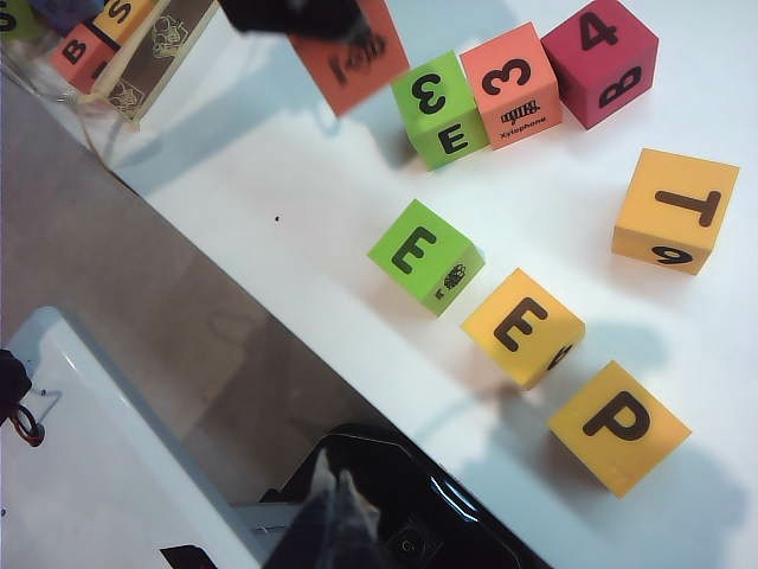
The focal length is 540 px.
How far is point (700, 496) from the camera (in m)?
0.301
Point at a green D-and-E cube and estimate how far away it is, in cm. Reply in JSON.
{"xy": [422, 251], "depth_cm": 34.3}
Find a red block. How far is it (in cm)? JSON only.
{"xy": [601, 52], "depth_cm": 33.3}
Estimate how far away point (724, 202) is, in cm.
28.9
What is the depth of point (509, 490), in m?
0.336
